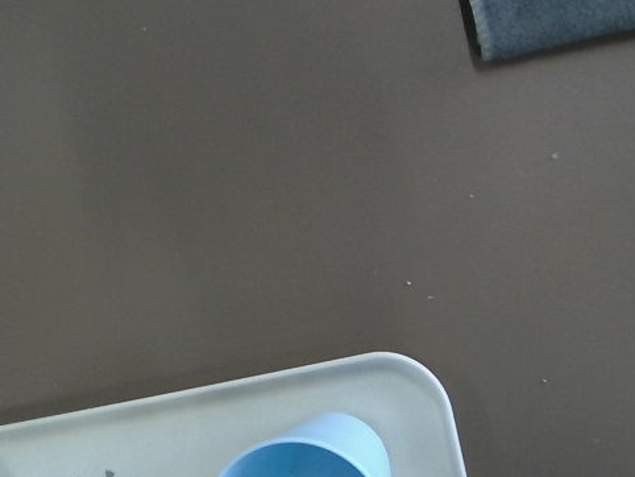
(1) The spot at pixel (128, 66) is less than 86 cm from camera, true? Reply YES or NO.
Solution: YES
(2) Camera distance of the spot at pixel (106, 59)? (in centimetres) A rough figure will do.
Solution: About 35 cm.
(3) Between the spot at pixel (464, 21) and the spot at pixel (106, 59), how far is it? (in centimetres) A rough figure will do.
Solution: It comes to 20 cm.
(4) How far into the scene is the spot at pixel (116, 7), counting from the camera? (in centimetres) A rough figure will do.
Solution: 35 cm or so.
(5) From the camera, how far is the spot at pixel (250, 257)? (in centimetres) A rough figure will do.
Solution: The camera is 33 cm from the spot at pixel (250, 257).
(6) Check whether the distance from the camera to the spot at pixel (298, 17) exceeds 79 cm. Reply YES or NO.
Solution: NO
